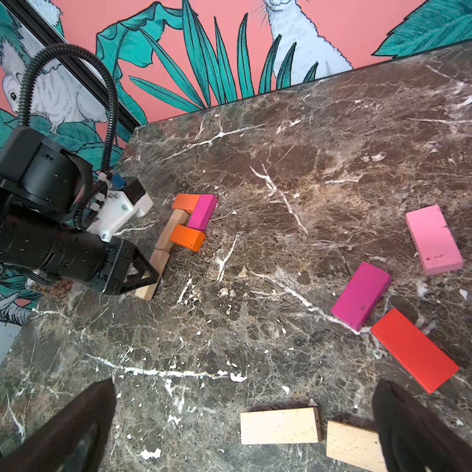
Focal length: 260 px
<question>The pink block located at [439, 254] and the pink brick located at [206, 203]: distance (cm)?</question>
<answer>31.6 centimeters</answer>
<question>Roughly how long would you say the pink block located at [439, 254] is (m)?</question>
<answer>0.062 meters</answer>
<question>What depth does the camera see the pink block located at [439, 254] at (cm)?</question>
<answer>24.2 centimeters</answer>
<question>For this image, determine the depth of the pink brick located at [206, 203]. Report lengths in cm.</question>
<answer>43.7 centimeters</answer>
